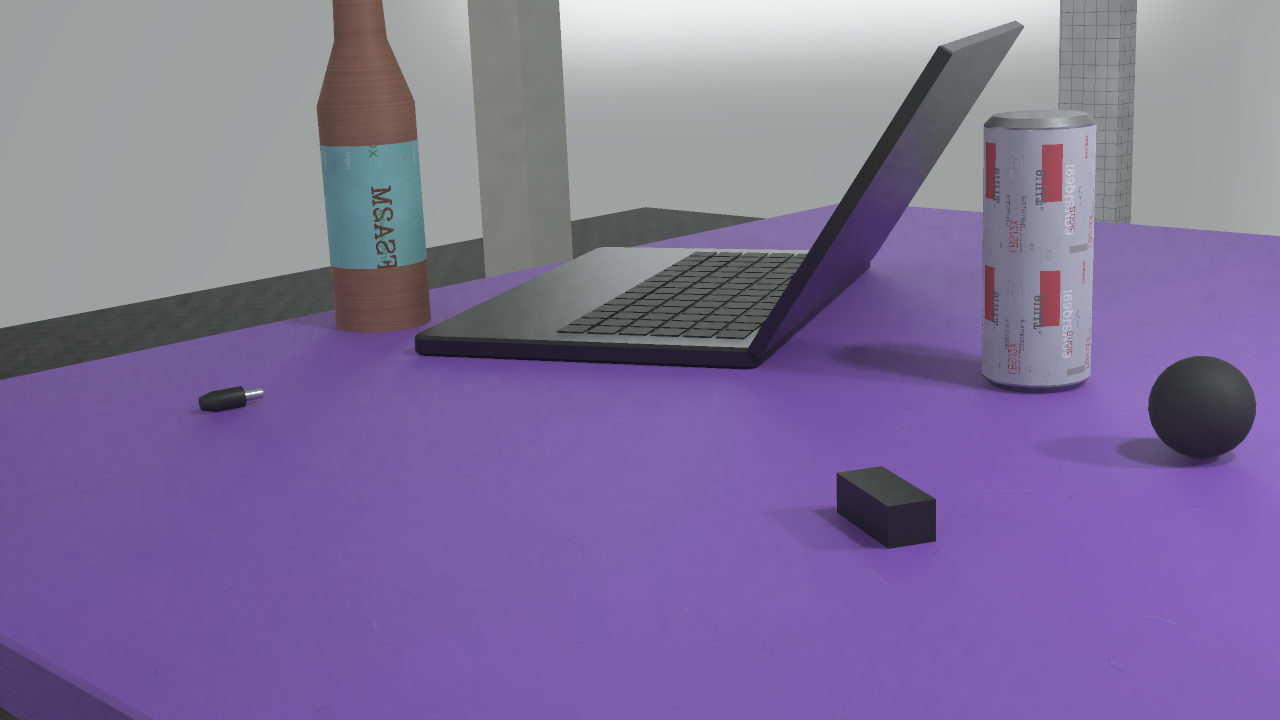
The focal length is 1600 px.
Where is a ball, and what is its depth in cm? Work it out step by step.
Position in the image: (1202, 406)
Endpoints: (1148, 407), (1255, 407)
Size in pixels = 1255 - 1148 = 107 px
True size ~ 4.2 cm
Depth = focal length * true size / size in pixels = 1600 * 4.2 / 107 = 62.8 cm
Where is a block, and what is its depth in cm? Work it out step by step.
Position in the image: (886, 507)
Endpoints: (868, 534), (902, 479)
Size in pixels = sqrt((902 - 868)**2 + (534 - 479)**2) = 65 px
True size ~ 2.6 cm
Depth = focal length * true size / size in pixels = 1600 * 2.6 / 65 = 64.0 cm
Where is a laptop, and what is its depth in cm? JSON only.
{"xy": [729, 285], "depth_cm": 102.2}
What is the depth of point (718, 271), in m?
1.072
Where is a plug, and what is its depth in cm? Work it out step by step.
Position in the image: (228, 398)
Endpoints: (199, 404), (263, 392)
Size in pixels = sqrt((263 - 199)**2 + (404 - 392)**2) = 65 px
True size ~ 3.3 cm
Depth = focal length * true size / size in pixels = 1600 * 3.3 / 65 = 81.2 cm
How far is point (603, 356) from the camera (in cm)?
88.2
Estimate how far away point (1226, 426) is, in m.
0.652
